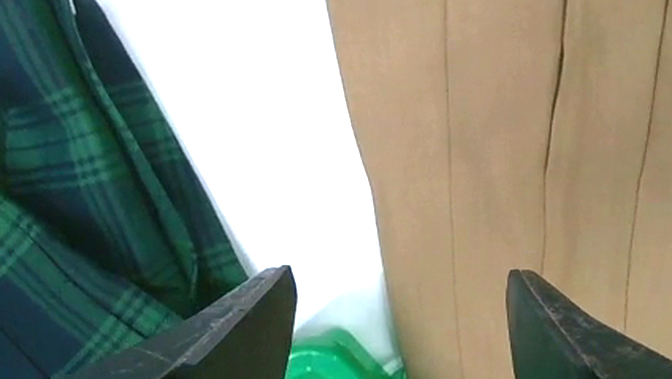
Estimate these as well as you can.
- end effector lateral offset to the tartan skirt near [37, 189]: 161 mm to the left
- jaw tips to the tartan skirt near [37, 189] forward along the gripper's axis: 94 mm
